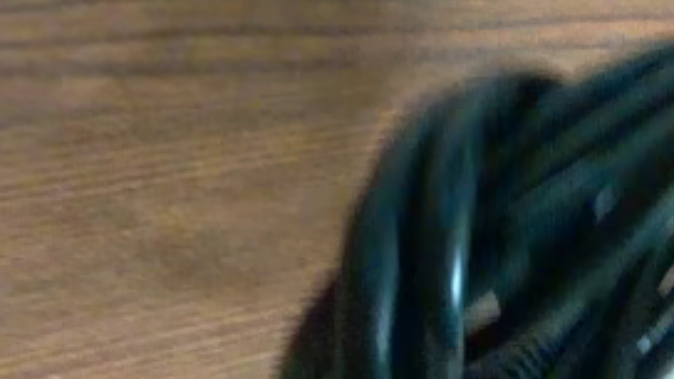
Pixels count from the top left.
What distance separates pixel x=182, y=261 from the camera? A rough figure will do.
Answer: 22 cm
Depth to pixel x=144, y=357, please. A rough figure will do.
Answer: 22 cm
What is the true 3D distance from pixel x=144, y=357 to pixel x=211, y=335? A rough figure will do.
Answer: 2 cm
the depth at pixel x=211, y=335? A rough figure will do.
Answer: 22 cm
camera to pixel x=110, y=253 distance pls
A rough figure will do.
Answer: 21 cm
depth from camera for pixel x=434, y=48
A rough figure will do.
Answer: 26 cm
If you measured straight from pixel x=434, y=48 to pixel x=182, y=261 with a ruler, what would you get? A rough figure will do.
Answer: 10 cm
